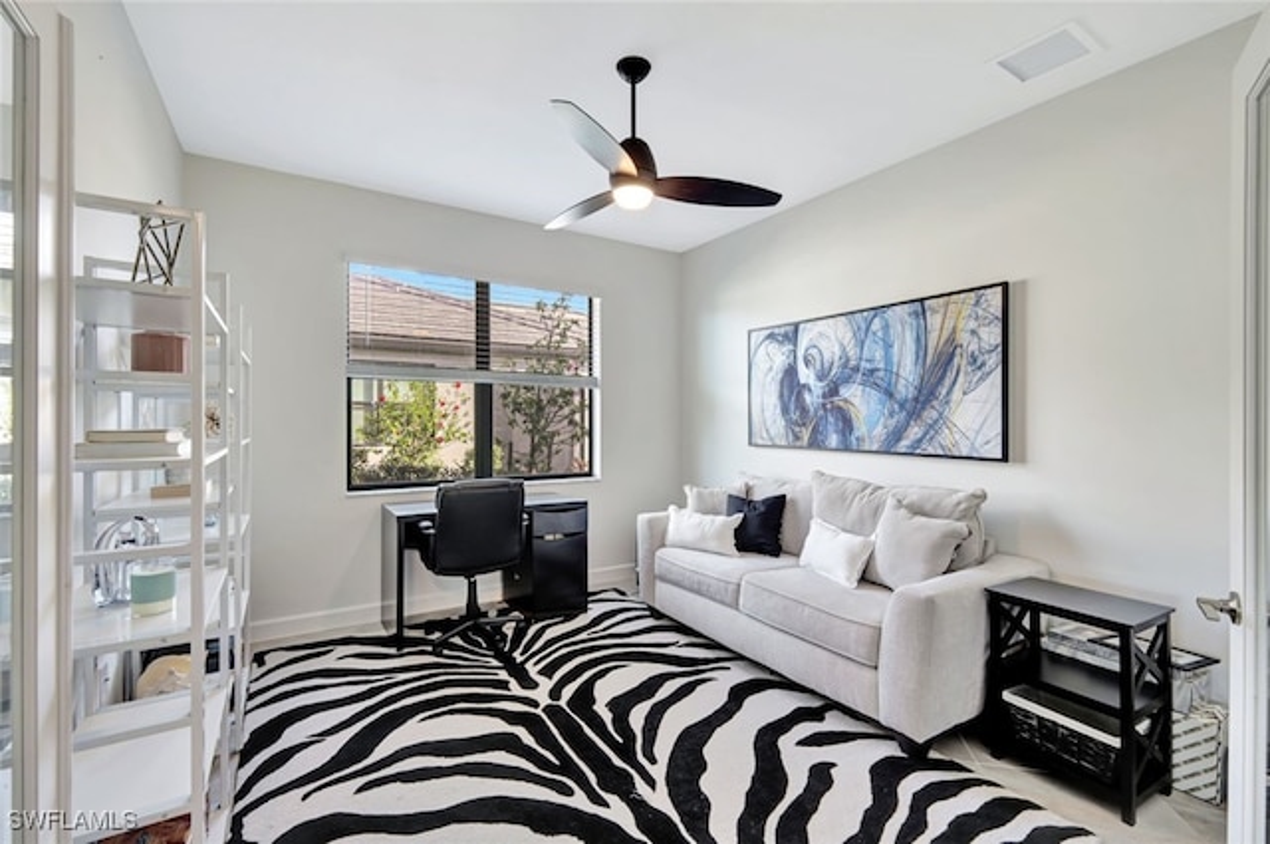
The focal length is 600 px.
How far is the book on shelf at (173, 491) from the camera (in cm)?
176.2
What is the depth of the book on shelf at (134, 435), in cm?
133.4
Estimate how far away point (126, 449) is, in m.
1.32
